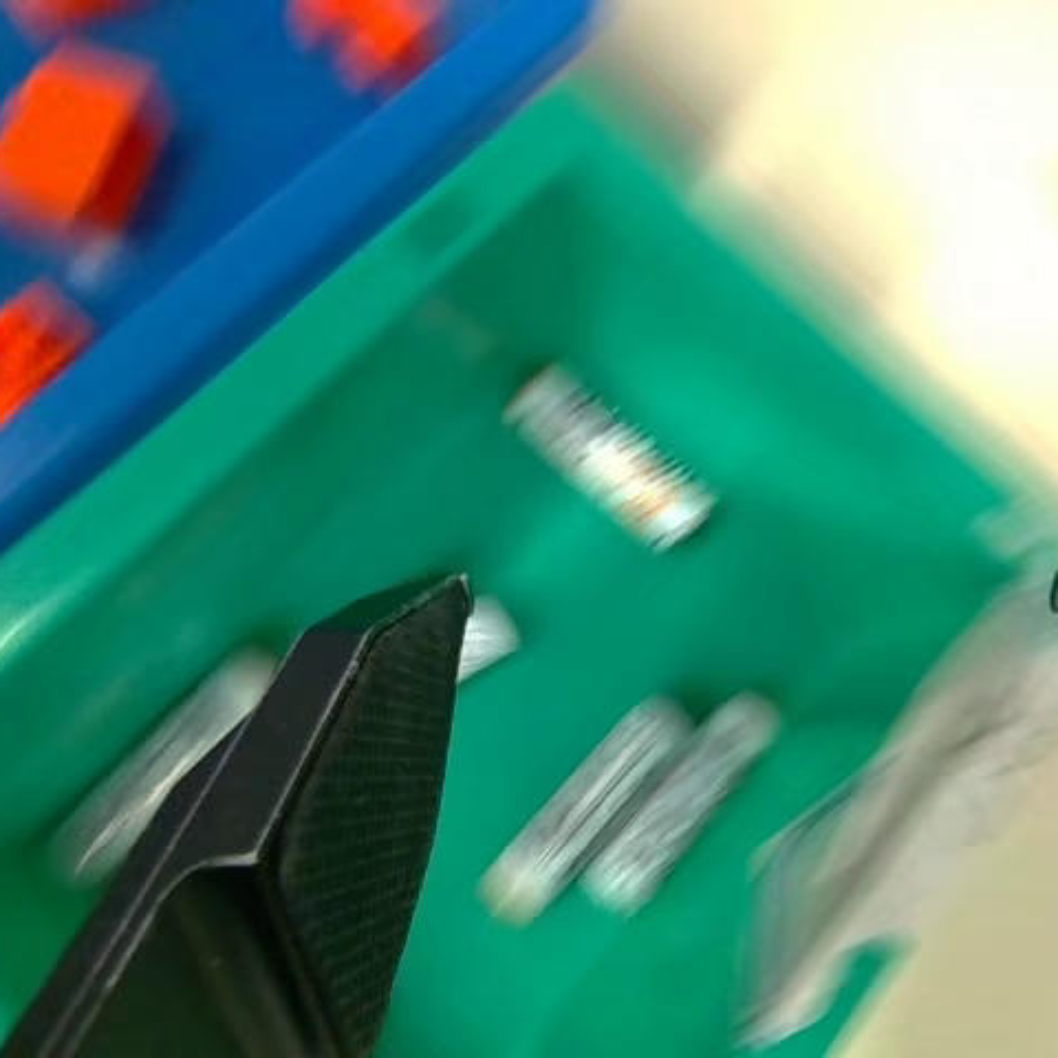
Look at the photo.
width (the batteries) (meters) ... 0.020
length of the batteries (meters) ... 0.053
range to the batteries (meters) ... 0.206
